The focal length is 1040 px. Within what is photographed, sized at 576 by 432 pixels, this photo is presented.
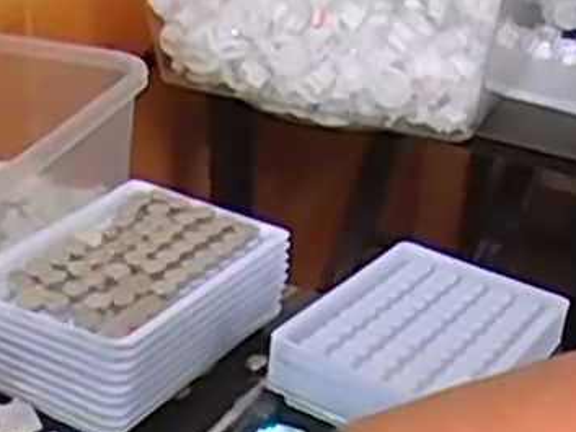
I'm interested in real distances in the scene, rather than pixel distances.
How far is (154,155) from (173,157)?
18 mm

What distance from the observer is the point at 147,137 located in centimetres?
96.3

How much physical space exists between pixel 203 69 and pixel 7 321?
15.44 inches

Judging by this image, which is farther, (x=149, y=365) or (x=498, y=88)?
(x=498, y=88)

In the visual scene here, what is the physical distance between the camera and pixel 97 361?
43.6 cm

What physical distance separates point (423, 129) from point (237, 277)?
0.298m

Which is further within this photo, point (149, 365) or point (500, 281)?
point (500, 281)

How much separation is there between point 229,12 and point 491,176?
256mm

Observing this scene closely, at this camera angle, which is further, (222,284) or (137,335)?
(222,284)

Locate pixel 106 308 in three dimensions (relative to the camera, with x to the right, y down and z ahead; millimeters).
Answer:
(-77, 40, 447)

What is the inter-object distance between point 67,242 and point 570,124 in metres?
0.485

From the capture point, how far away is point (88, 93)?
0.649 meters

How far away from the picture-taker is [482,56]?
0.708 m

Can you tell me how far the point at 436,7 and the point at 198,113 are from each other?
0.235m

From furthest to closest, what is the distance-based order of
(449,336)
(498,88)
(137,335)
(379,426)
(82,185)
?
(498,88), (82,185), (449,336), (137,335), (379,426)

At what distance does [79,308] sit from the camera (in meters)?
0.450

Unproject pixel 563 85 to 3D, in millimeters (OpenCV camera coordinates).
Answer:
(240, -114, 897)

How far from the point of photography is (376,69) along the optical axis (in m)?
0.735

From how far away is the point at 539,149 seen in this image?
0.786m

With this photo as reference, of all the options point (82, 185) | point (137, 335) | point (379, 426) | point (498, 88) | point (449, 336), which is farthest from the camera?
point (498, 88)

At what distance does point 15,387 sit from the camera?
470 mm

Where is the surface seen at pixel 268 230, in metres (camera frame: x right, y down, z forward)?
(-0.010, 0.007, 0.522)

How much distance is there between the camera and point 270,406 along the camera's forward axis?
47.0 cm
